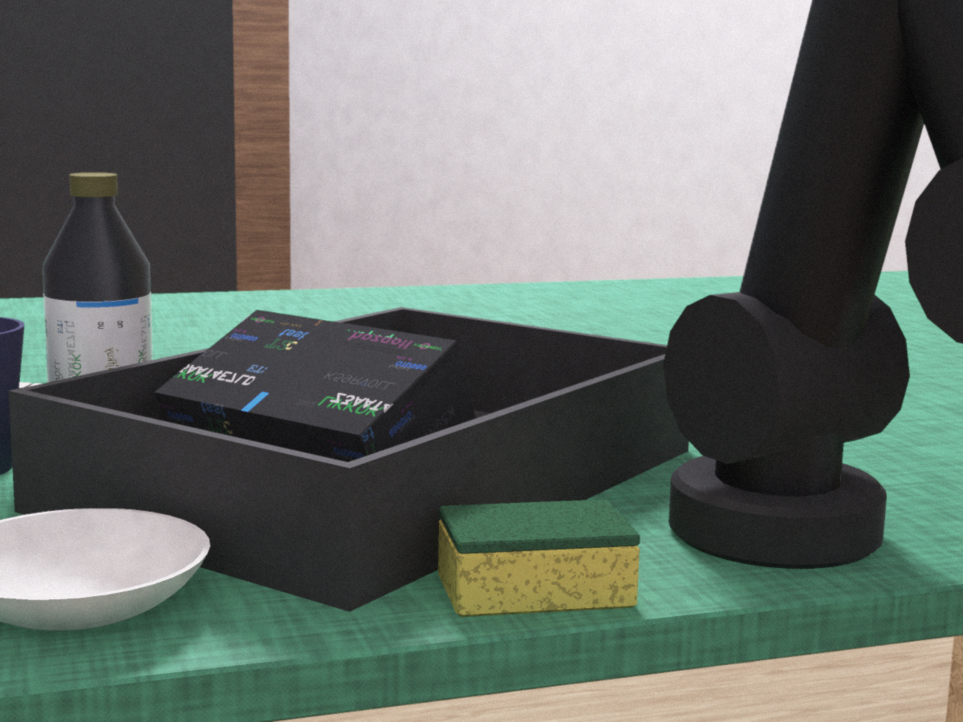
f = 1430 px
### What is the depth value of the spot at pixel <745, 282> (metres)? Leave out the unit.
0.802

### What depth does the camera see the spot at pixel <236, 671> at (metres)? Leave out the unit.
0.652

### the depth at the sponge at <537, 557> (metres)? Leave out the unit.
0.714

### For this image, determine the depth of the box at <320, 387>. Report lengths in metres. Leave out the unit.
0.851

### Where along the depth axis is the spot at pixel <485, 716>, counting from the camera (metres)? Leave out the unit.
2.159

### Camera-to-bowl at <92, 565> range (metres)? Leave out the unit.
0.756

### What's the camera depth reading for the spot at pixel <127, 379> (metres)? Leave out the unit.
0.912

